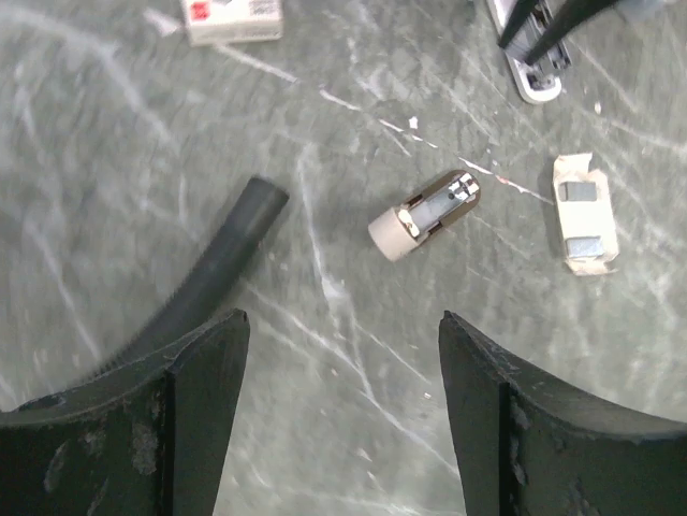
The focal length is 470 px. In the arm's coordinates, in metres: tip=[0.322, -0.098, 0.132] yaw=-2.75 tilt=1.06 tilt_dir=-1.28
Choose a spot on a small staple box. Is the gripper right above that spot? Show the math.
Small staple box: pixel (221, 20)
Spot straight below the gripper: (312, 325)
Error right in the image: about -0.060 m
Error up in the image: about 0.173 m
Image right, in the arm's axes = (cos(yaw), sin(yaw)) = (cos(-2.75), sin(-2.75)) = (-0.924, -0.382)
Image up, in the arm's axes = (-sin(yaw), cos(yaw)) = (0.382, -0.924)
Move = error right * image right + error up * image up = -0.060 * (-0.924, -0.382) + 0.173 * (0.382, -0.924) = (0.122, -0.137) m
New position = tip + move = (0.322, -0.098) + (0.122, -0.137) = (0.444, -0.235) m
Length of the move = sqrt(0.122^2 + (-0.137)^2) = 0.183 m
Lined up (within 0.02 m)? 0.183 >= 0.02, so no
